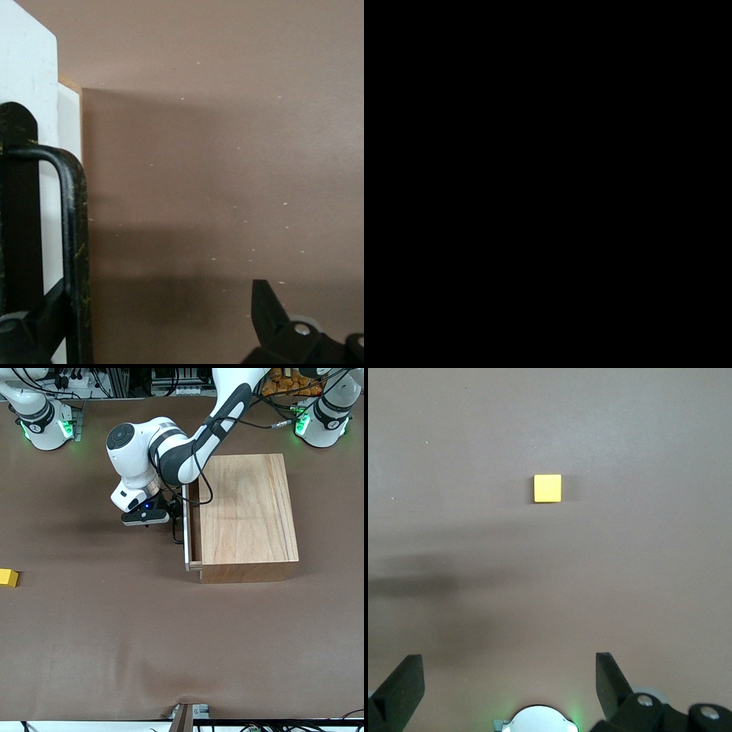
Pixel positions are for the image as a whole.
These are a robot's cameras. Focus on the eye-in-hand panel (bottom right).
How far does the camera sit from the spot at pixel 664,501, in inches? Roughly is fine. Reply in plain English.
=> The distance from the camera to the spot at pixel 664,501 is 24 inches.
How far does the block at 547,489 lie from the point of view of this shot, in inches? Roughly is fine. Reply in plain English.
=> Relative to the camera, the block at 547,489 sits at a depth of 22 inches.
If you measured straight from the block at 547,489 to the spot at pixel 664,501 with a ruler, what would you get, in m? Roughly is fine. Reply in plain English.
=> In the real scene, the block at 547,489 and the spot at pixel 664,501 are separated by 0.24 meters, point to point.
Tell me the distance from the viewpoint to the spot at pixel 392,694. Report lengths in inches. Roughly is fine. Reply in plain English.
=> From the lens, the spot at pixel 392,694 is about 4 inches away.
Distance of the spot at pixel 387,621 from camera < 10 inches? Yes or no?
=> no
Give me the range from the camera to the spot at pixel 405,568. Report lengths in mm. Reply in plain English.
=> The camera is separated from the spot at pixel 405,568 by 620 millimeters.
